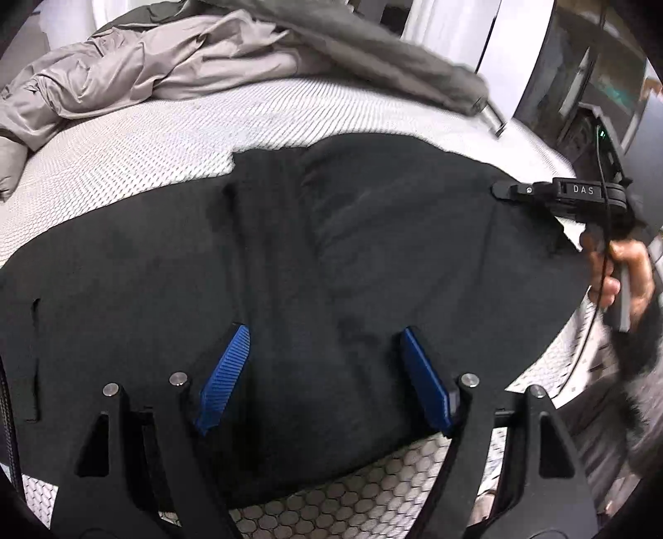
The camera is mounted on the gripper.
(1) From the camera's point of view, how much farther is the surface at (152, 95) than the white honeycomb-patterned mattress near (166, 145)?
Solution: 9 cm.
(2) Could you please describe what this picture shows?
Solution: Two grippers, one of them held by a visible hand on the right, are at a piece of dark fabric spread over a white textured surface, with a bundle of grey cloth behind it.
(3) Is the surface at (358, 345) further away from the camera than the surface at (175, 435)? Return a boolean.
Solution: True
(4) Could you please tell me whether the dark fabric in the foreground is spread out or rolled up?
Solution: It is spread out, with some creases and folds.
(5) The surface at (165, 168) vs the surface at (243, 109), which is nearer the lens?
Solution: The surface at (165, 168).
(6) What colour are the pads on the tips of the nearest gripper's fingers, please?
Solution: Blue
